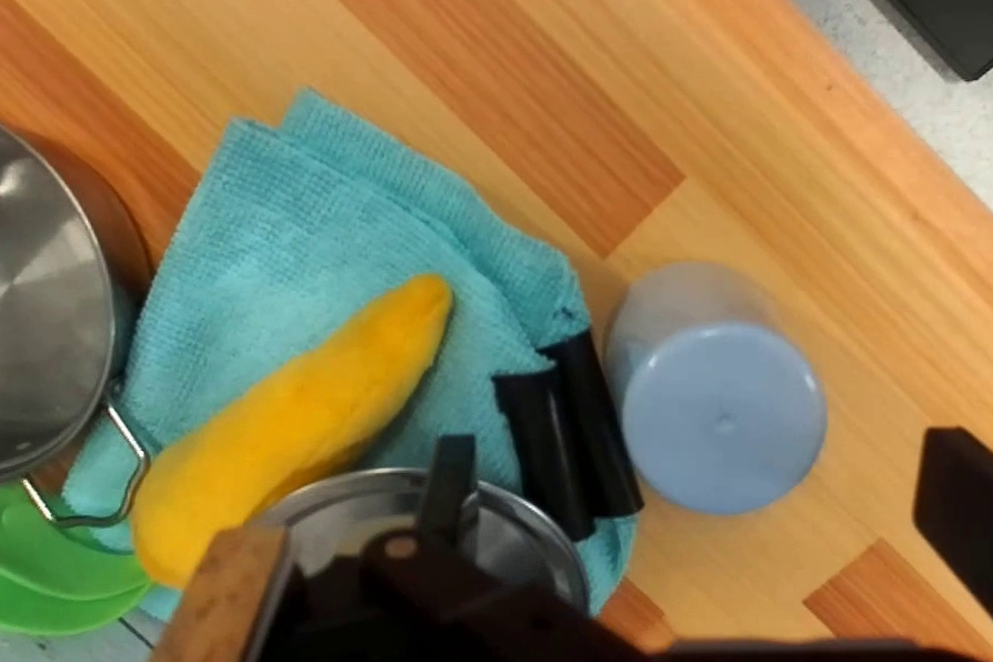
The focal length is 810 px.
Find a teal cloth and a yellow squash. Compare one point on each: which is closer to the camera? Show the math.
Teal cloth: at (323, 217), depth ≈ 21.0 cm
Yellow squash: at (289, 435), depth ≈ 18.5 cm
Comparison: 18.5 < 21.0
Answer: yellow squash
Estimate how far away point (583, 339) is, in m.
0.201
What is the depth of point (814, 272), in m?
0.215
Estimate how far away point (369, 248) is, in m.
0.212
